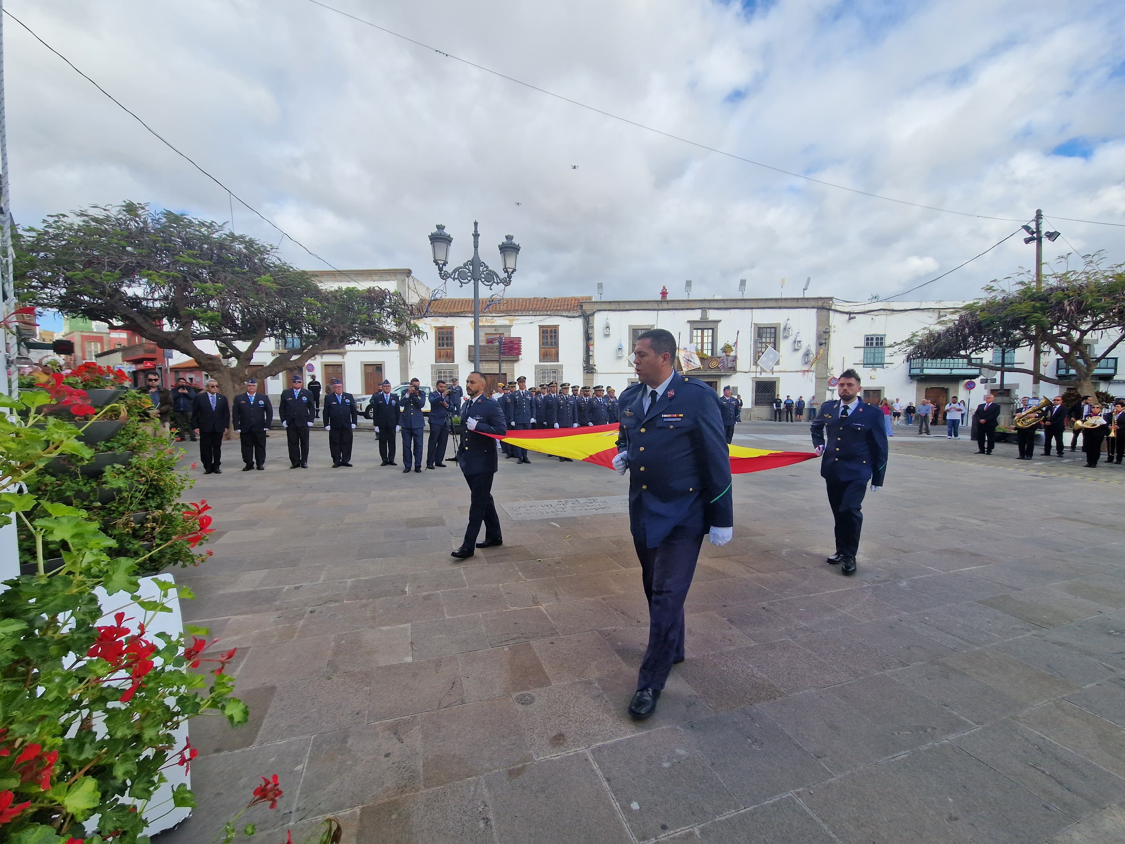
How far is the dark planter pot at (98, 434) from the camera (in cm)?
303.1
